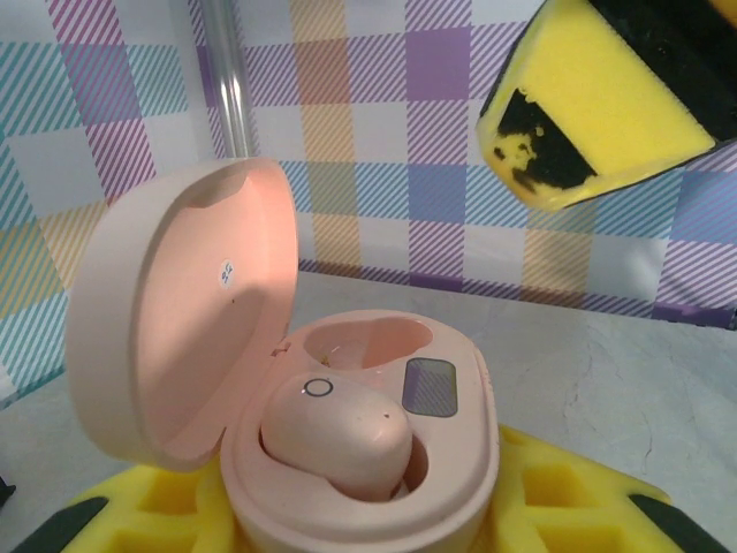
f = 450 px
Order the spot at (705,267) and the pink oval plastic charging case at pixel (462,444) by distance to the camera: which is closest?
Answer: the pink oval plastic charging case at pixel (462,444)
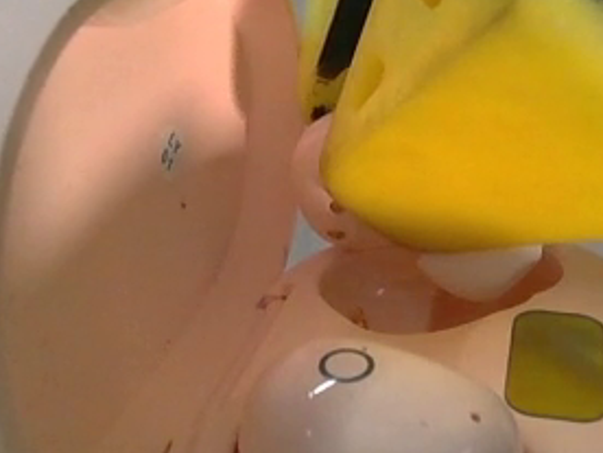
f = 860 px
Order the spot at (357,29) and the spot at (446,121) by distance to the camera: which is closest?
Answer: the spot at (446,121)
